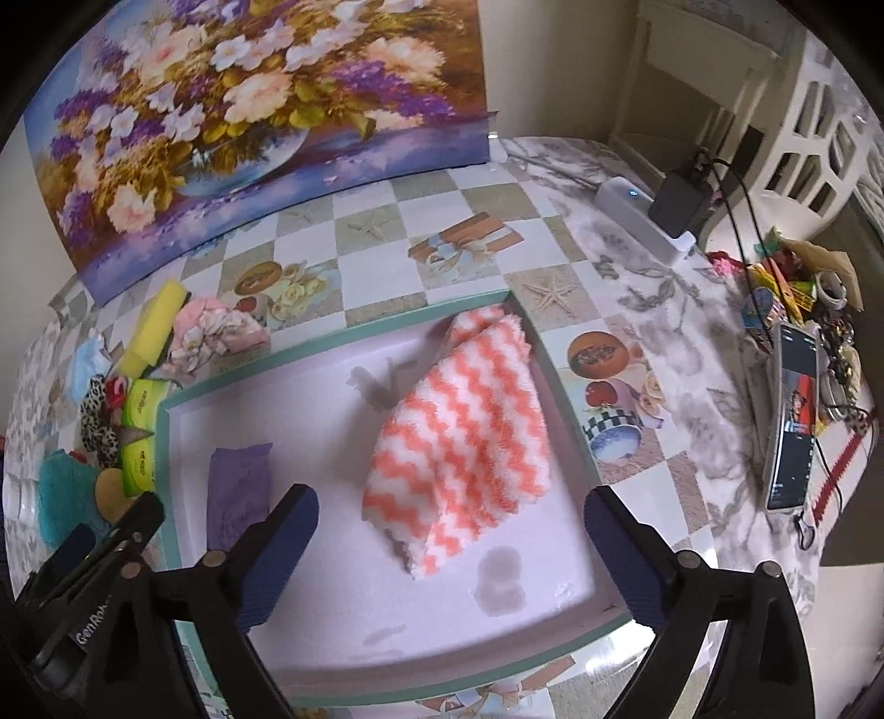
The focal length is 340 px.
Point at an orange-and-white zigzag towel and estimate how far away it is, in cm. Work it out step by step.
Pixel: (462, 453)
Edge pixels: (405, 549), (528, 362)
Span in the image = sqrt((528 - 405)^2 + (549 - 362)^2) = 224 px
Actual span ≈ 12.4 cm
Distance from the camera = focal length * actual span / span in the image = 340 * 12.4 / 224 = 18.8 cm
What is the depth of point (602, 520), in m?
0.09
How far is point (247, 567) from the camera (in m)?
0.06
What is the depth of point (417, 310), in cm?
22.3
